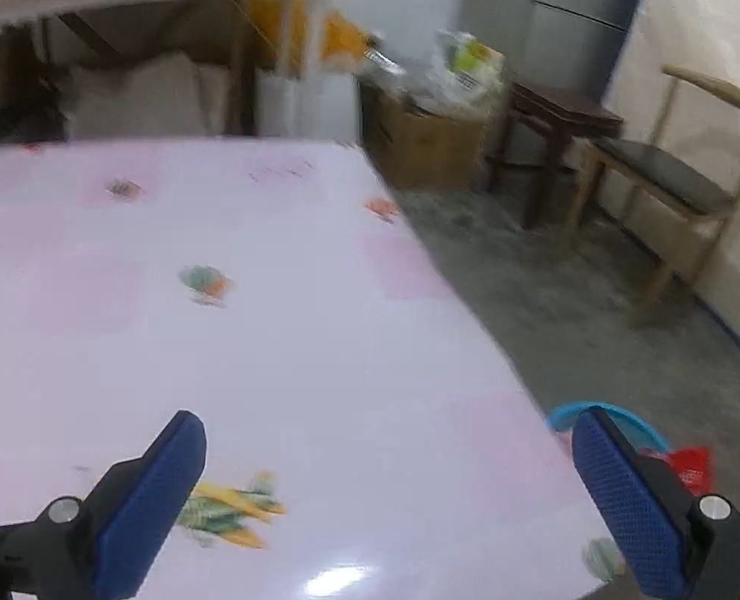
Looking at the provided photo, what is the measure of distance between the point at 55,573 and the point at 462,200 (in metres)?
1.63

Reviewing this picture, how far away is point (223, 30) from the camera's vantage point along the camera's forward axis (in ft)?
4.78

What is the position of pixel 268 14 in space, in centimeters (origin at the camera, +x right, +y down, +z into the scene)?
(-38.8, -105.2, 144.2)

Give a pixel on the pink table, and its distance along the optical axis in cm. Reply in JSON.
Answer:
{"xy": [238, 336], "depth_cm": 31.2}

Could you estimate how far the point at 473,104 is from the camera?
1.54 metres

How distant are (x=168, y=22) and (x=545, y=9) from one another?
1.42 m

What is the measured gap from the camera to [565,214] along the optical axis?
5.371 ft

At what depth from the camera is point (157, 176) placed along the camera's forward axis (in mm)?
483

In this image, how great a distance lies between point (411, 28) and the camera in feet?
6.40

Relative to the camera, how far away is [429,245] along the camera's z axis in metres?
1.33

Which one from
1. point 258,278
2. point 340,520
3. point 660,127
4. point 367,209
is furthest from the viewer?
point 660,127

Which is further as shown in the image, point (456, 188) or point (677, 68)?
point (456, 188)

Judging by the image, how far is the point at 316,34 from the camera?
0.74 meters

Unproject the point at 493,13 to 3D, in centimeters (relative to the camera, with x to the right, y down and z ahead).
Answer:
(52.0, -123.7, 165.7)

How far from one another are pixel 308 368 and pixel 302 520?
107 mm

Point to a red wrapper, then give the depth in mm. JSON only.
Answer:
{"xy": [691, 467], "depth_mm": 539}

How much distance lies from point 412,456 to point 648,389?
0.98 metres

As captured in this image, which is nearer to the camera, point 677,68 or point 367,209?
point 367,209

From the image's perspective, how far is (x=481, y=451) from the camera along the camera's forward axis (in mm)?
265
